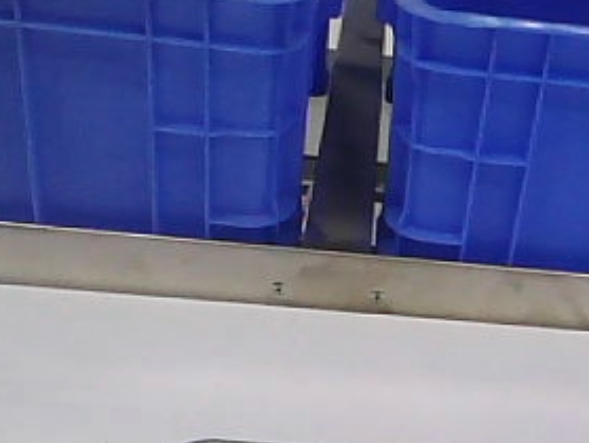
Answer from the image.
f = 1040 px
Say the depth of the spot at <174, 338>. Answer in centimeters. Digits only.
56.0
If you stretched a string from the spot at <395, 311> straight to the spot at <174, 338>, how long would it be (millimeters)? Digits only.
128
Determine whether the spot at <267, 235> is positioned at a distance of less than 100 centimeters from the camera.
Yes
